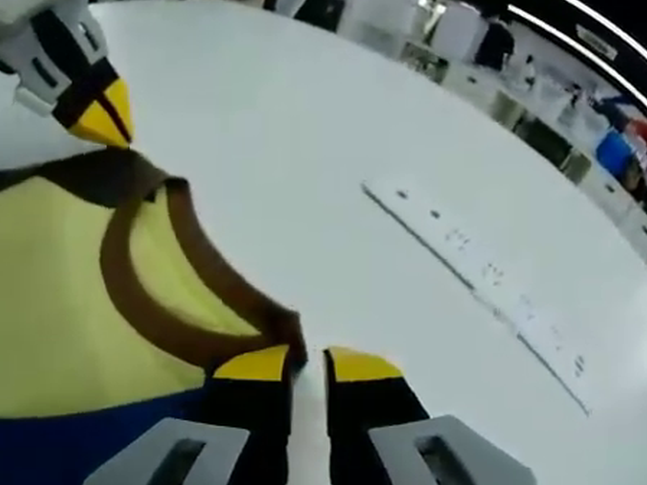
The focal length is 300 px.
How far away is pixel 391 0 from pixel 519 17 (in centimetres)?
401.6

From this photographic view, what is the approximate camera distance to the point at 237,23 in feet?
2.21

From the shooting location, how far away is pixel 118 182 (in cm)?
17.3

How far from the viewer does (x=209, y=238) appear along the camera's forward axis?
173mm

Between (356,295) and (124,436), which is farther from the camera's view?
(356,295)

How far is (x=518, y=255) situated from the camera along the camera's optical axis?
258 millimetres

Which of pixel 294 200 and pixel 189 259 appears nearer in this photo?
pixel 189 259

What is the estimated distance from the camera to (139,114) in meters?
0.24

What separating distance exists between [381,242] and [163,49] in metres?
0.49

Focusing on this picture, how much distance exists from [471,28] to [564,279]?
6.878 ft

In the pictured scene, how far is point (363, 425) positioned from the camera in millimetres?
67

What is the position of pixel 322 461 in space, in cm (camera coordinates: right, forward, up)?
(0.1, 10.9, -9.6)

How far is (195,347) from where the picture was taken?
0.411 feet

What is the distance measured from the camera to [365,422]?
0.224ft

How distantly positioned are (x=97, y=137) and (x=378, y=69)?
0.63 meters

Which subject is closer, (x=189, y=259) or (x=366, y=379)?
(x=366, y=379)

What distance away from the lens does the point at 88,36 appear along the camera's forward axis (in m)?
0.13

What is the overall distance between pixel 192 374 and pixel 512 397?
0.18 metres

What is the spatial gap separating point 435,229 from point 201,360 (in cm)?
20.2

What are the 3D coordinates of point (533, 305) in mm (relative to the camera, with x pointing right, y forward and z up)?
(181, 215, -59)

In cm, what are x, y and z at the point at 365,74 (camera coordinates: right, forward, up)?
(8.8, 54.5, 33.7)

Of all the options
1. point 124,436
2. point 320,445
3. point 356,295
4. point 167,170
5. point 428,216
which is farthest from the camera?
point 428,216

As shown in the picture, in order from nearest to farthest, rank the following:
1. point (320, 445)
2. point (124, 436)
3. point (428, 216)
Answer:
point (124, 436) < point (320, 445) < point (428, 216)
